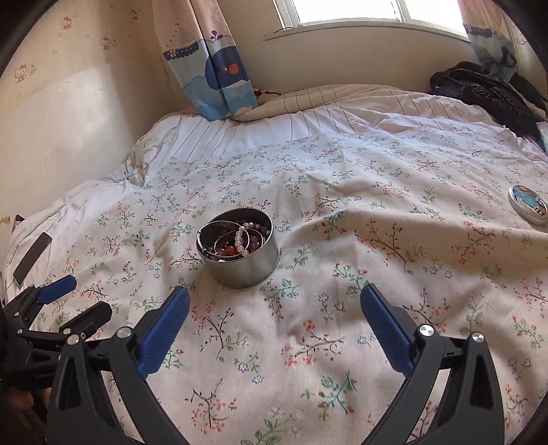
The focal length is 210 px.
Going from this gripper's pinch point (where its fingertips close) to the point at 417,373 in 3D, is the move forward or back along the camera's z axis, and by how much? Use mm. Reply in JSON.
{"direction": "back", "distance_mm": 87}

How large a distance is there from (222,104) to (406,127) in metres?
0.798

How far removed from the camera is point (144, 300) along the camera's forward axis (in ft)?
0.752

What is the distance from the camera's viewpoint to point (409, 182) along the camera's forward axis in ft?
0.885

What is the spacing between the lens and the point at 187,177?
0.513 meters

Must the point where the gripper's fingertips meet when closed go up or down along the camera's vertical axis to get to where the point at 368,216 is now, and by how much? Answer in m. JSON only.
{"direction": "up", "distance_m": 0.052}

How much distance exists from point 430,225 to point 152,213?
1.624ft

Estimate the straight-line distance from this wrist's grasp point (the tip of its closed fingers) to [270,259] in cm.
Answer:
11.7

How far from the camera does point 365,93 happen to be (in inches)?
25.62

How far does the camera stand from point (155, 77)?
0.861 meters

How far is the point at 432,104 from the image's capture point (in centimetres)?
47.7

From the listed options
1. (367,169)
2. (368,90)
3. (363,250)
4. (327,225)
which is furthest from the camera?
(368,90)

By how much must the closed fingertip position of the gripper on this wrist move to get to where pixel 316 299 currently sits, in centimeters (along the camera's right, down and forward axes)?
(3.9, 3.1, 6.5)

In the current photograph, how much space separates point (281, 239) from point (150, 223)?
292 millimetres

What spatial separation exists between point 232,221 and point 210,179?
10.96 inches

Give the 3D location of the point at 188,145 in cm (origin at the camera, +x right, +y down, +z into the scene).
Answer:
(-33.1, -32.3, 71.1)

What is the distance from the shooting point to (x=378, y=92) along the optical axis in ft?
2.037

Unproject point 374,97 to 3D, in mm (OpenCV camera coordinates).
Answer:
(372, -494, 607)

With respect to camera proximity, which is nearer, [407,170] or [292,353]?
[292,353]

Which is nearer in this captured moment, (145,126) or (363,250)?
(363,250)

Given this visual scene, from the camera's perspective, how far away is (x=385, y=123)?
49.6cm

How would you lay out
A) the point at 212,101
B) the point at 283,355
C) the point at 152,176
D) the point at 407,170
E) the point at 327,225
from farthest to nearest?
the point at 212,101
the point at 152,176
the point at 407,170
the point at 327,225
the point at 283,355

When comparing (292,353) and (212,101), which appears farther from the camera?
(212,101)

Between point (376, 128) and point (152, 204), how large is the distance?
2.199ft

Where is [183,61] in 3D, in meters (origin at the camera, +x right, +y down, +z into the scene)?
(-0.442, -0.814, 0.703)

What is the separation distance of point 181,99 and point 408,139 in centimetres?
126.6

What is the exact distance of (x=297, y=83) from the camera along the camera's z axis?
0.876 meters
